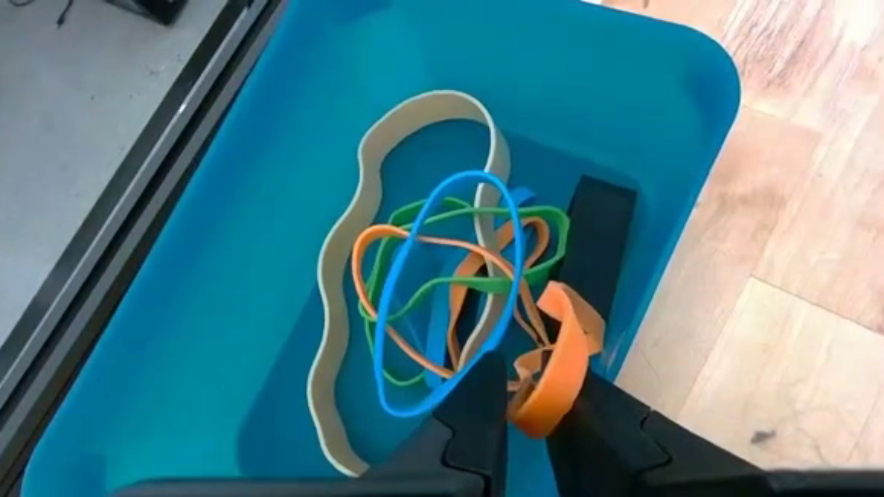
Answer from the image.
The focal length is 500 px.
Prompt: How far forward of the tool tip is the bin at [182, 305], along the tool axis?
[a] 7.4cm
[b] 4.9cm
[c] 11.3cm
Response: b

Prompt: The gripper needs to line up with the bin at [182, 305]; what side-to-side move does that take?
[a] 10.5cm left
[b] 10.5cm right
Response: a

